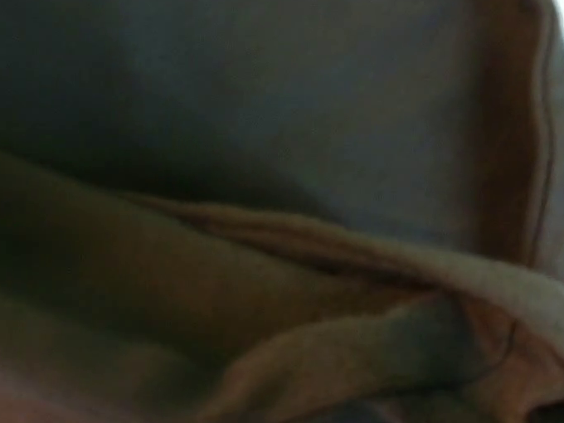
What's the range from the camera to point (80, 103)?
1) 4 in
2) 6 in
=> 2
So how far away from us is point (474, 187) in this picture?
1) 4 in
2) 7 in
3) 11 in
4) 2 in
=> 2
Estimate the distance from the camera to point (551, 183).
1) 14 in
2) 7 in
=> 2
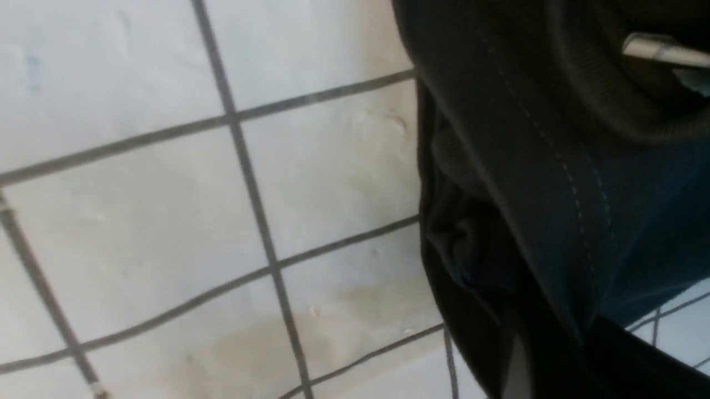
What's the range from the camera to point (285, 180)?
1) 3 in
2) 5 in
3) 1 in
4) 9 in
=> 2
So how far away from us is point (431, 42) in this picture?
1) 7 in
2) 4 in
=> 2
Estimate the distance from the camera to point (138, 259).
1) 23 in
2) 14 in
3) 8 in
4) 4 in
=> 4
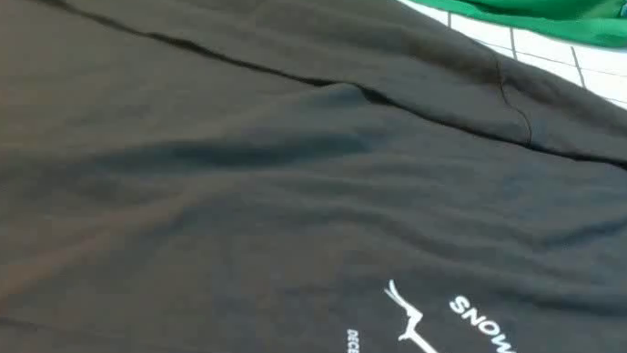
What's the range from the camera to point (268, 245)?
1) 7 in
2) 14 in
3) 4 in
=> 2
So how far away from us is point (606, 276) in this picture?
1) 5 in
2) 9 in
3) 15 in
=> 3
Estimate the distance from the camera to point (127, 270).
1) 13 in
2) 8 in
3) 5 in
4) 21 in
=> 1
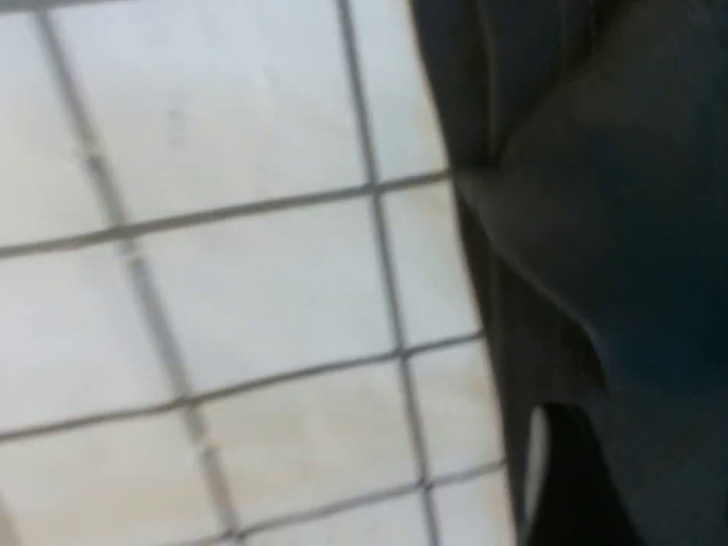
What's the range from the camera to point (331, 356)?
1) 6 in
2) 11 in
=> 1
So how far away from us is point (536, 396) in this picture?
1) 2 in
2) 1 in
3) 6 in
4) 4 in
=> 3
Estimate the distance from the camera to point (81, 63).
1) 7 in
2) 3 in
3) 4 in
=> 3
